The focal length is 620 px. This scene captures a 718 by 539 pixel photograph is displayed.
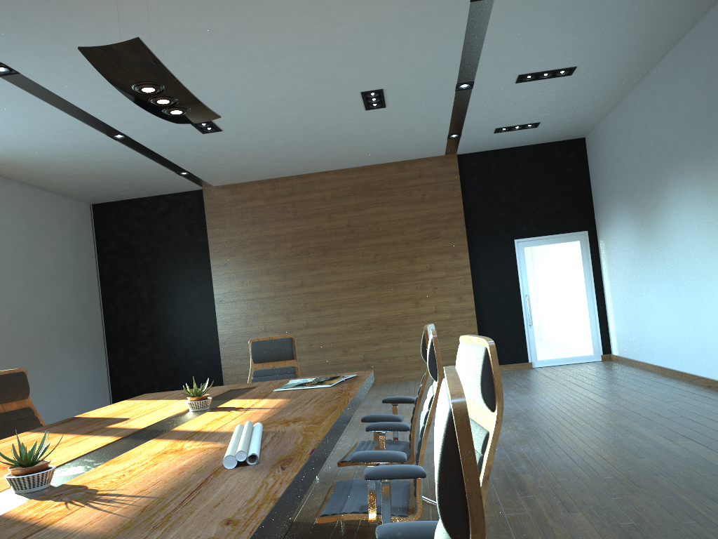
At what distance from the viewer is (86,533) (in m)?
1.43

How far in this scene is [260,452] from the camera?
212 centimetres

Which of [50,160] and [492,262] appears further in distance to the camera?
[492,262]

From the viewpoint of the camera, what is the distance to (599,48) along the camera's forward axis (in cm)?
654

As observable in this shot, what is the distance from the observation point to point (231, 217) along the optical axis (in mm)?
10795

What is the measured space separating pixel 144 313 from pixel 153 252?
3.59 ft

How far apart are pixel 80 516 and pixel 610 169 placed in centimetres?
921

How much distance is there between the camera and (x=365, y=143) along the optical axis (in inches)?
362

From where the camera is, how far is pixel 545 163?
1038cm

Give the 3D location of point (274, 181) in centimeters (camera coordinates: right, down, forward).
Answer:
(-146, -202, 1073)

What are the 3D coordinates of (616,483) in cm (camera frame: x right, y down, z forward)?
(161, 115, 387)

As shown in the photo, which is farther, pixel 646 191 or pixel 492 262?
pixel 492 262

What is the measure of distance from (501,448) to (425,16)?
3.72 m

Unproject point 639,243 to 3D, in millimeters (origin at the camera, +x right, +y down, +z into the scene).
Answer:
(3802, -735, 8409)

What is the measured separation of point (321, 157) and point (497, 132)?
2.71 meters

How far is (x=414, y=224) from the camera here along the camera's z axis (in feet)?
34.4

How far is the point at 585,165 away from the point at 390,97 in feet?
14.9

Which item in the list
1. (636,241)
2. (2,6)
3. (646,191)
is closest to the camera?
(2,6)

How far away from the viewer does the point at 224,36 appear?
5.31 metres

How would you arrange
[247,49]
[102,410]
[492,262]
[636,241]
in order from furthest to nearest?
1. [492,262]
2. [636,241]
3. [247,49]
4. [102,410]

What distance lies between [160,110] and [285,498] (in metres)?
2.75

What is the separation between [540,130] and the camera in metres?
9.59
